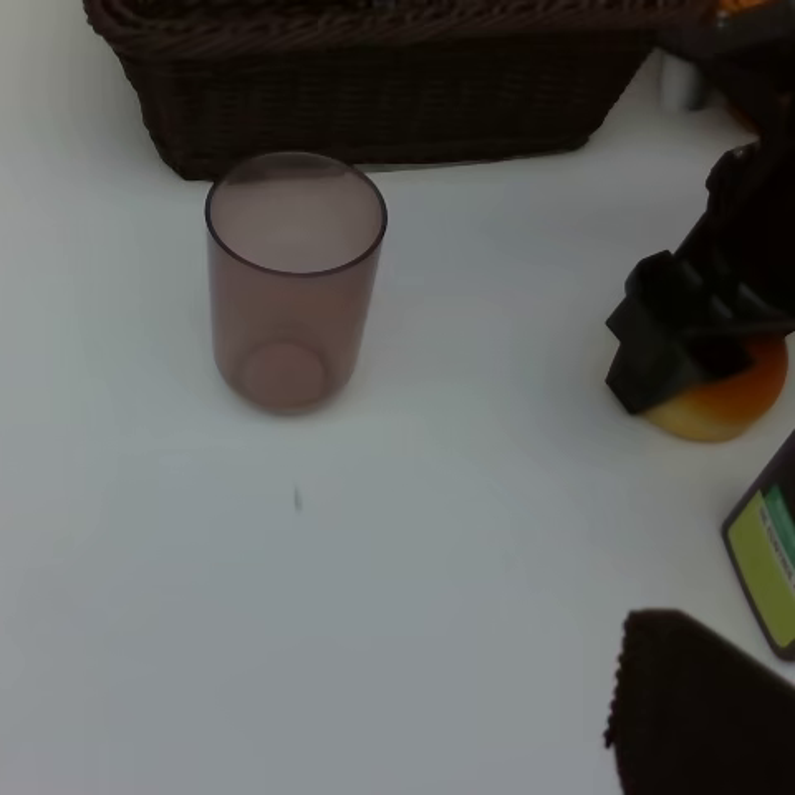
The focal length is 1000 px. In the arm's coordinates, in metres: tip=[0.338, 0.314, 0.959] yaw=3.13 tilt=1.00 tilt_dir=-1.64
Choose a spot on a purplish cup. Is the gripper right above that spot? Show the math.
Purplish cup: pixel (295, 282)
Where the gripper would land: below the picture
Offset right in the picture: about 0.018 m
Offset up in the picture: about 0.190 m
Picture right, in the arm's axes = (cos(yaw), sin(yaw)) = (cos(3.13), sin(3.13)) = (-1.000, 0.012)
Picture up, in the arm's axes = (-sin(yaw), cos(yaw)) = (-0.012, -1.000)
Move = offset right * picture right + offset up * picture up = 0.018 * (-1.000, 0.012) + 0.190 * (-0.012, -1.000) = (-0.020, -0.190) m
New position = tip + move = (0.338, 0.314) + (-0.020, -0.190) = (0.318, 0.124) m
Length of the move = sqrt((-0.020)^2 + (-0.190)^2) = 0.191 m
Lined up (within 0.02 m)? 0.191 >= 0.02, so no
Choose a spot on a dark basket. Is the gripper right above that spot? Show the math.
Dark basket: pixel (380, 83)
Where the gripper would land: below the picture
Offset right in the picture: about 0.066 m
Offset up in the picture: about 0.349 m
Picture right, in the arm's axes = (cos(yaw), sin(yaw)) = (cos(3.13), sin(3.13)) = (-1.000, 0.012)
Picture up, in the arm's axes = (-sin(yaw), cos(yaw)) = (-0.012, -1.000)
Move = offset right * picture right + offset up * picture up = 0.066 * (-1.000, 0.012) + 0.349 * (-0.012, -1.000) = (-0.070, -0.348) m
New position = tip + move = (0.338, 0.314) + (-0.070, -0.348) = (0.268, -0.034) m
Length of the move = sqrt((-0.070)^2 + (-0.348)^2) = 0.355 m
Lined up (within 0.02 m)? 0.355 >= 0.02, so no
